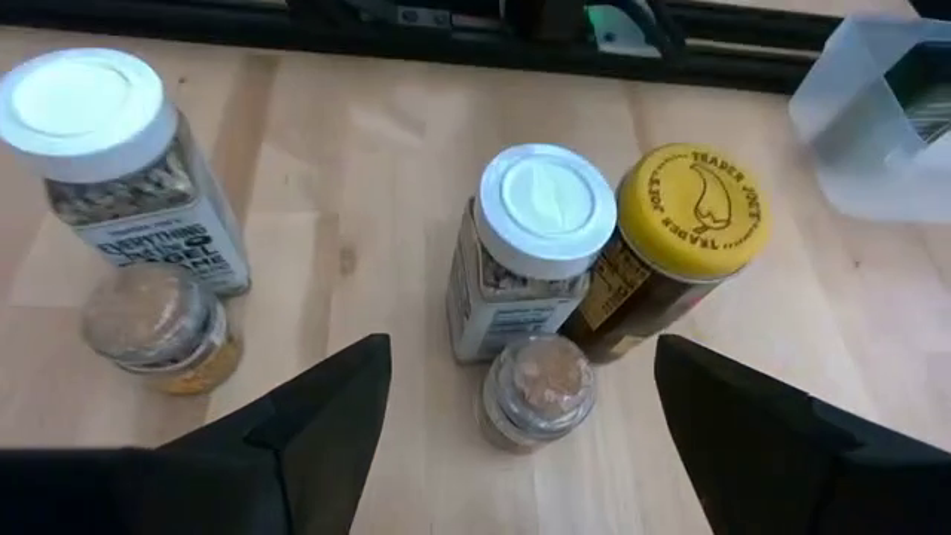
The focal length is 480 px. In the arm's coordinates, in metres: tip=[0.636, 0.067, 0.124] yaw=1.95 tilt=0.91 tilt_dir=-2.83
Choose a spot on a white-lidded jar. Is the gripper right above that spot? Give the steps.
White-lidded jar: at (529, 254)
Where the gripper would land: (479, 454)
Error right in the image ~ 0.005 m
Error up in the image ~ 0.037 m
Image right, in the arm's axes = (cos(yaw), sin(yaw)) = (cos(1.95), sin(1.95)) = (-0.370, 0.929)
Image up, in the arm's axes = (-sin(yaw), cos(yaw)) = (-0.929, -0.370)
Move = error right * image right + error up * image up = 0.005 * (-0.370, 0.929) + 0.037 * (-0.929, -0.370) = (-0.036, -0.009) m
New position = tip + move = (0.636, 0.067) + (-0.036, -0.009) = (0.600, 0.058) m
Length of the move = sqrt((-0.036)**2 + (-0.009)**2) = 0.037 m
Lined up (within 0.02 m)? 0.037 >= 0.02, so no
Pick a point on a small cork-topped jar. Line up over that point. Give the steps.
Small cork-topped jar: at (538, 390)
Where the gripper would land: (479, 454)
Error right in the image ~ 0.017 m
Error up in the image ~ 0.013 m
Image right, in the arm's axes = (cos(yaw), sin(yaw)) = (cos(1.95), sin(1.95)) = (-0.370, 0.929)
Image up, in the arm's axes = (-sin(yaw), cos(yaw)) = (-0.929, -0.370)
Move = error right * image right + error up * image up = 0.017 * (-0.370, 0.929) + 0.013 * (-0.929, -0.370) = (-0.018, 0.011) m
New position = tip + move = (0.636, 0.067) + (-0.018, 0.011) = (0.618, 0.078) m
Length of the move = sqrt((-0.018)**2 + 0.011**2) = 0.021 m
Already lined up (within 0.02 m)? 0.021 >= 0.02, so no
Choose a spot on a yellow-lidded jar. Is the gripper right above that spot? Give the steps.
Yellow-lidded jar: at (676, 237)
Where the gripper would land: (479, 454)
Error right in the image ~ 0.052 m
Error up in the image ~ 0.047 m
Image right, in the arm's axes = (cos(yaw), sin(yaw)) = (cos(1.95), sin(1.95)) = (-0.370, 0.929)
Image up, in the arm's axes = (-sin(yaw), cos(yaw)) = (-0.929, -0.370)
Move = error right * image right + error up * image up = 0.052 * (-0.370, 0.929) + 0.047 * (-0.929, -0.370) = (-0.063, 0.031) m
New position = tip + move = (0.636, 0.067) + (-0.063, 0.031) = (0.573, 0.098) m
Length of the move = sqrt((-0.063)**2 + 0.031**2) = 0.070 m
Lined up (within 0.02 m)? 0.070 >= 0.02, so no
